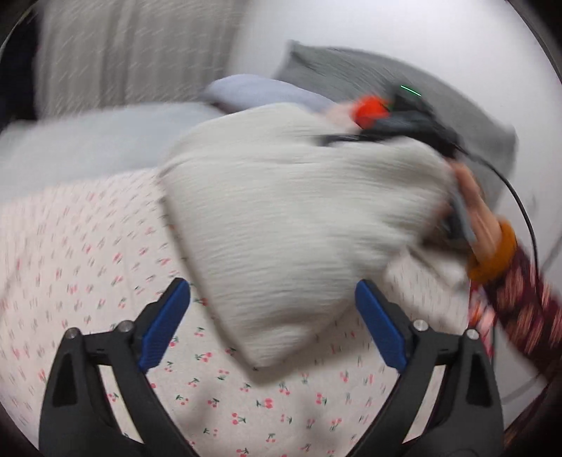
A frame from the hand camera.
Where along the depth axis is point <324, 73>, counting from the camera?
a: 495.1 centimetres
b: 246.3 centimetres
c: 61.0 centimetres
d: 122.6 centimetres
d
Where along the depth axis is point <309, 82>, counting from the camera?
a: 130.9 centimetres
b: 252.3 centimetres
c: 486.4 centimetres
a
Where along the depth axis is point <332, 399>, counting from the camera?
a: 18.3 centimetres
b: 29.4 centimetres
a
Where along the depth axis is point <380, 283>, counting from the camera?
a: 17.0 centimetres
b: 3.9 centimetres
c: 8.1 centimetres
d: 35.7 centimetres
d
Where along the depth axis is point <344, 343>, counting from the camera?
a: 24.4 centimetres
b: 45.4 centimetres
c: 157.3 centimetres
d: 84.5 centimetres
a
